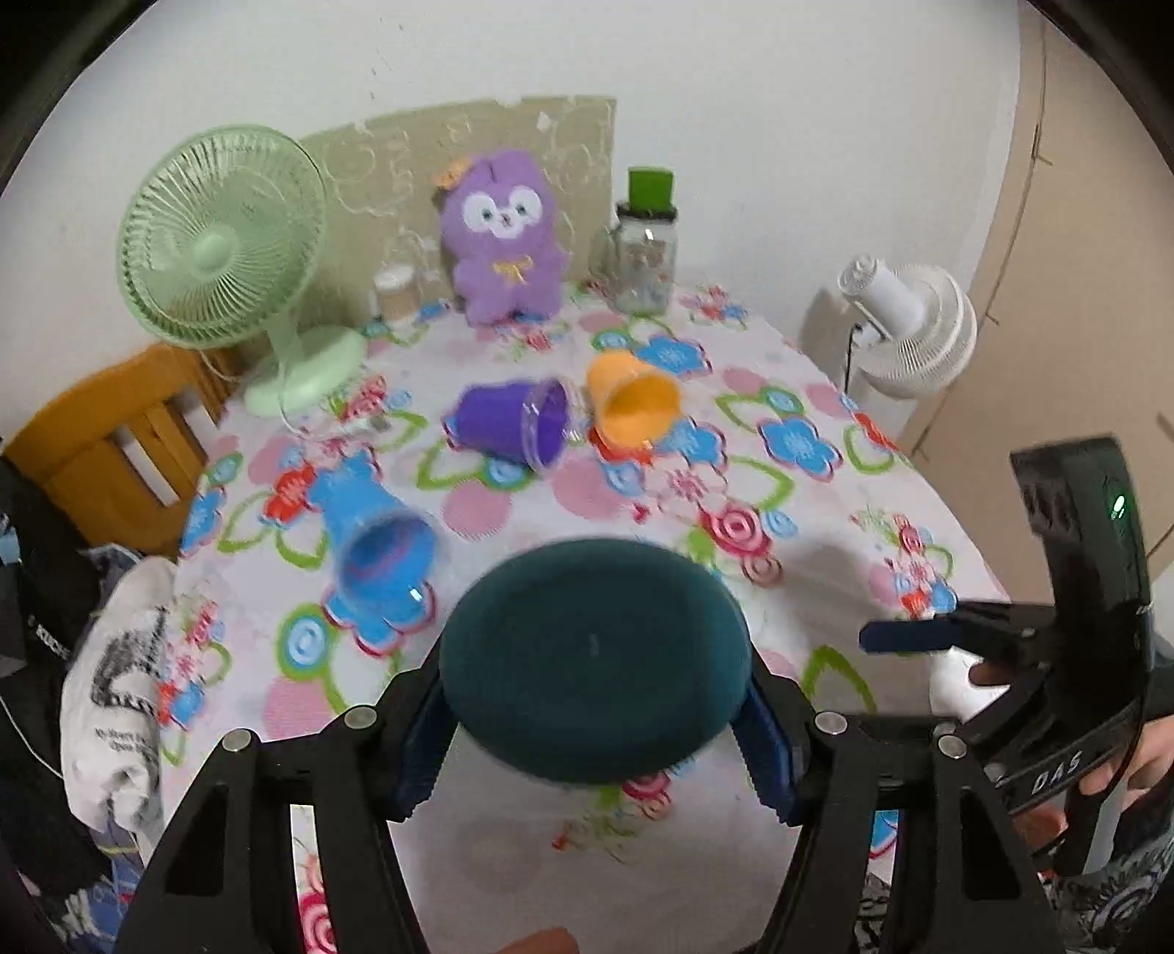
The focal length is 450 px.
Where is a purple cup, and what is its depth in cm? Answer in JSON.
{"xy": [519, 422], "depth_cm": 30.3}
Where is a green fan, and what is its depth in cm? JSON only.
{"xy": [258, 240], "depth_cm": 24.5}
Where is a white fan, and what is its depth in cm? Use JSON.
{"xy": [919, 310], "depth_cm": 57.9}
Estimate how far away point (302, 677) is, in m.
0.238
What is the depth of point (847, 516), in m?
0.330
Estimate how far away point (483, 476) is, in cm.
34.8
